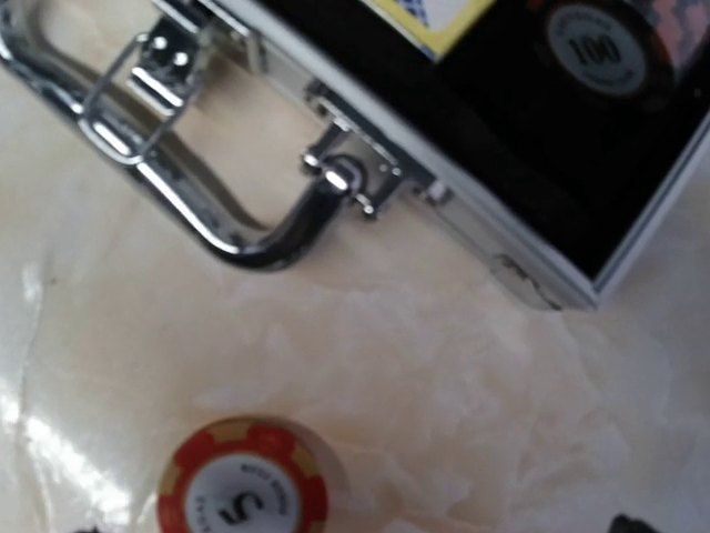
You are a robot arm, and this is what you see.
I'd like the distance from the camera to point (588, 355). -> 141 millimeters.
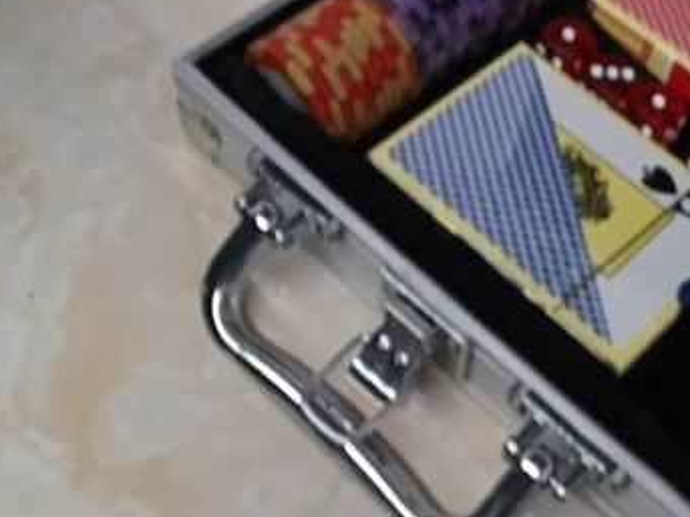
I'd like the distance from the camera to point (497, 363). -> 239 millimeters.
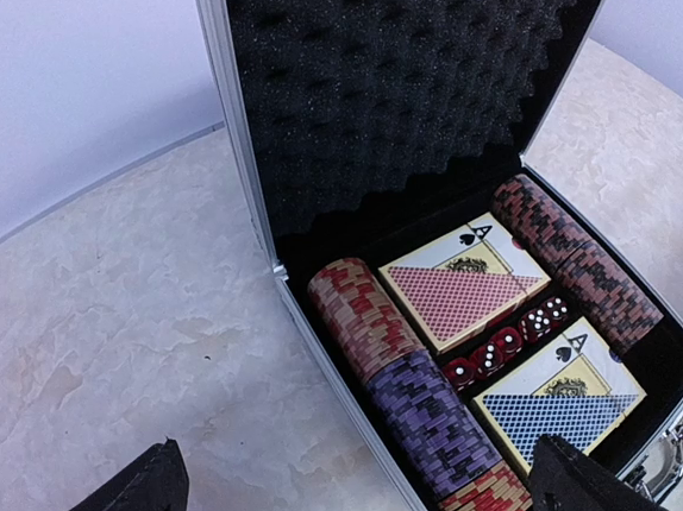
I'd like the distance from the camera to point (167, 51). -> 332 millimeters.
